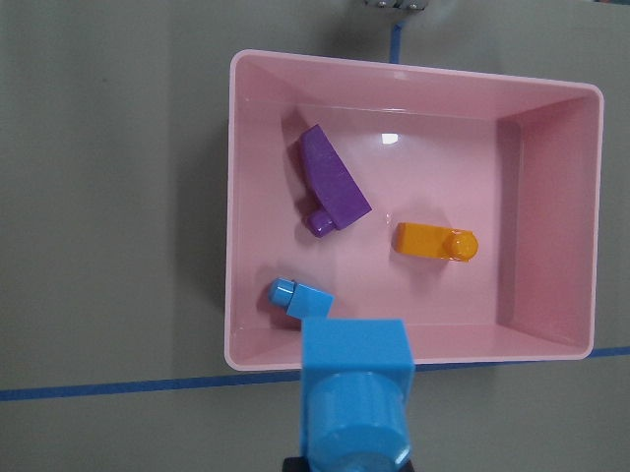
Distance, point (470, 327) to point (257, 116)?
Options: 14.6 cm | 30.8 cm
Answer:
30.8 cm
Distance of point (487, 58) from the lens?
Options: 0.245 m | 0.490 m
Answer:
0.490 m
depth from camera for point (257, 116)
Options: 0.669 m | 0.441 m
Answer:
0.441 m
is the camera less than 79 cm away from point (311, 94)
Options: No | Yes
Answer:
Yes
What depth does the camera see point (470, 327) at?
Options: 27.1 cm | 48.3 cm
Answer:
48.3 cm
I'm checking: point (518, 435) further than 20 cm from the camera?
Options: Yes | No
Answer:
Yes
